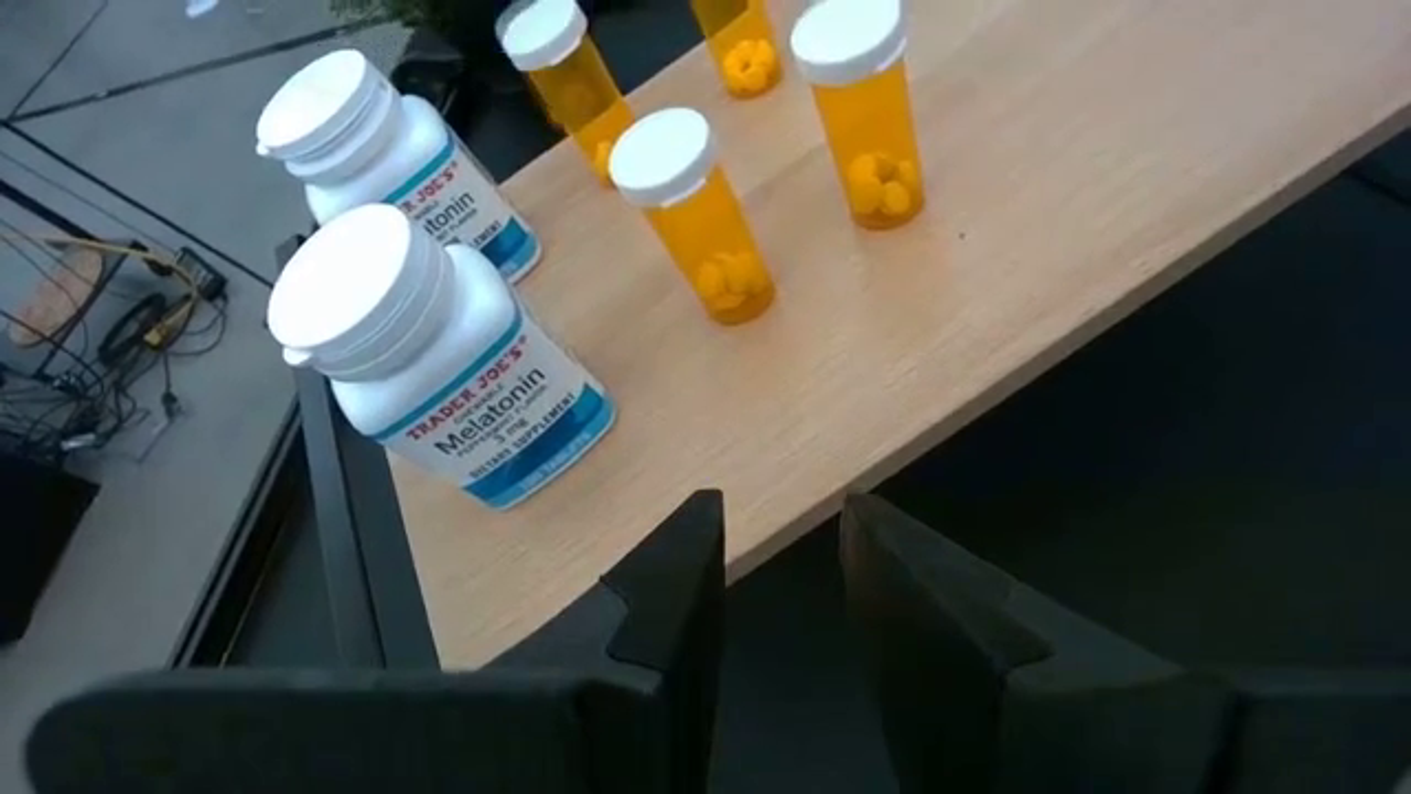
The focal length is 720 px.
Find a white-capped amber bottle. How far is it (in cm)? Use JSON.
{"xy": [669, 177], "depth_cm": 16.5}
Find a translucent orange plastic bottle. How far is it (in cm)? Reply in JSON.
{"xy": [569, 73], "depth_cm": 22.5}
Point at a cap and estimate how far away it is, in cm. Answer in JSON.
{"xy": [532, 45], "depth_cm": 21.7}
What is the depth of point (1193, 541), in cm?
27.4
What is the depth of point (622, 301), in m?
0.237
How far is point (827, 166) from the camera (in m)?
0.234
